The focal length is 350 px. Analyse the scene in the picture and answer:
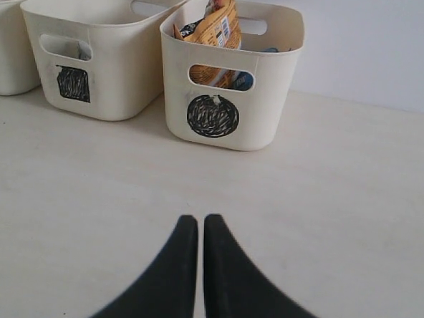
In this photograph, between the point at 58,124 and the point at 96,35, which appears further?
the point at 58,124

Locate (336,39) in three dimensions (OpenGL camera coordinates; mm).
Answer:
(205, 197, -581)

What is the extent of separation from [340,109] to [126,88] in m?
0.358

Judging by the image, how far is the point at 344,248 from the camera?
1.181ft

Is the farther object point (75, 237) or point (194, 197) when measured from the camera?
point (194, 197)

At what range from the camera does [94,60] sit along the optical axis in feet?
1.460

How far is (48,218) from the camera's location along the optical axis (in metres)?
0.359

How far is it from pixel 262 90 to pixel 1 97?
0.413m

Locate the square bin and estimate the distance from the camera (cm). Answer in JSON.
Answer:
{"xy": [99, 52], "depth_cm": 43.7}

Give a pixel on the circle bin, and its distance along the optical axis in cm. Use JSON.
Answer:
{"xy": [228, 81], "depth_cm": 48.3}

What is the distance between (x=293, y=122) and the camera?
55.8 centimetres

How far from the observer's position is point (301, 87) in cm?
64.5

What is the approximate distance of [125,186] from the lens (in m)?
0.406

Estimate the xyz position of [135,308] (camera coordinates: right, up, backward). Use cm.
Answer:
(-1.4, -2.7, -6.6)

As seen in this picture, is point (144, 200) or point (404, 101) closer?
point (144, 200)

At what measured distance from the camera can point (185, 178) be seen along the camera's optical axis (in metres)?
0.424

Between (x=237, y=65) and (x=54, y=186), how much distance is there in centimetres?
24.6

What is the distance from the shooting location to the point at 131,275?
1.029 feet

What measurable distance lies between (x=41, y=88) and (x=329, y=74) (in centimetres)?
49.0
